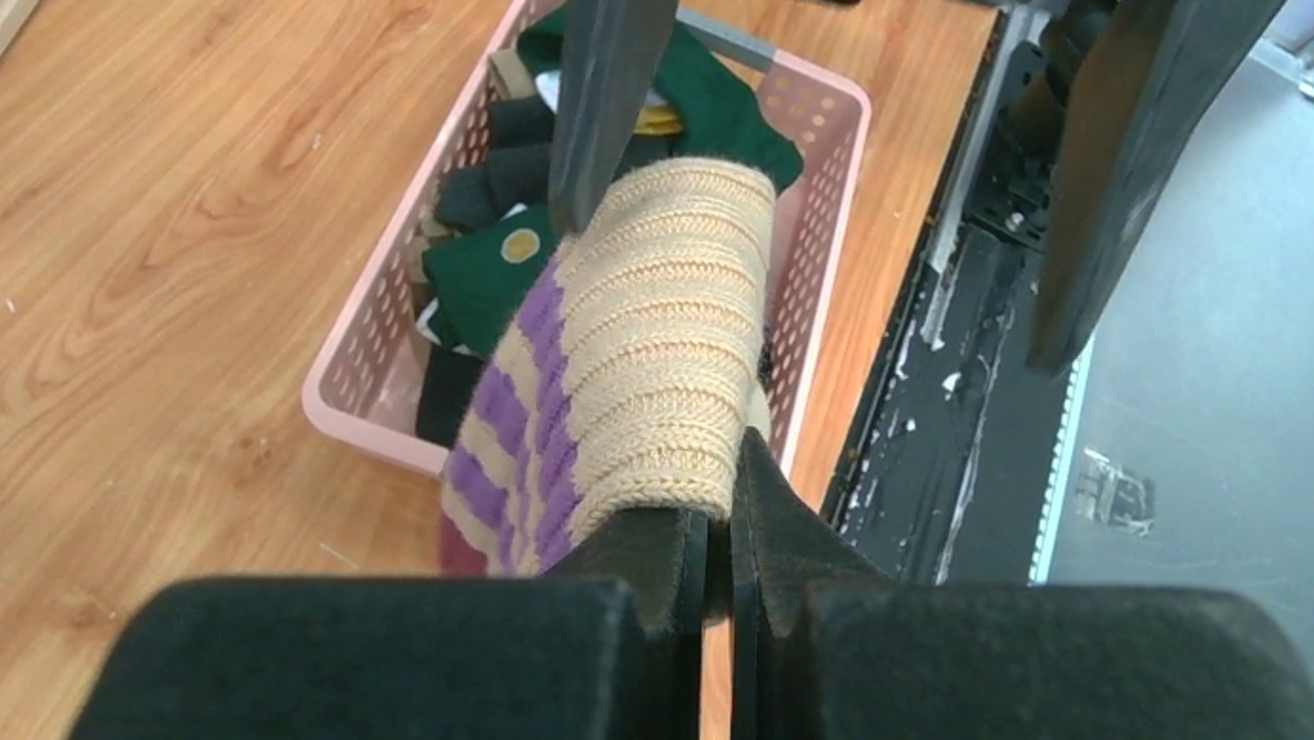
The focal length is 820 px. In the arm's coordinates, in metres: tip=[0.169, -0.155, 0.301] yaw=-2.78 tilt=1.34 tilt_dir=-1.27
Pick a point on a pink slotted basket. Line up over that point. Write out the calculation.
Pink slotted basket: pixel (364, 381)
Going straight down, the gripper lands at: (725, 436)
Gap right in the picture ~ -0.117 m
Gap up in the picture ~ 0.101 m
Picture right, in the arm's axes = (cos(yaw), sin(yaw)) = (cos(-2.78), sin(-2.78)) = (-0.935, -0.354)
Picture up, in the arm's axes = (-sin(yaw), cos(yaw)) = (0.354, -0.935)
Move = gap right * picture right + gap up * picture up = -0.117 * (-0.935, -0.354) + 0.101 * (0.354, -0.935) = (0.145, -0.053) m
New position = tip + move = (0.169, -0.155) + (0.145, -0.053) = (0.314, -0.208) m
Length of the move = sqrt(0.145**2 + (-0.053)**2) = 0.154 m
Lined up already (within 0.02 m)? 0.154 >= 0.02, so no
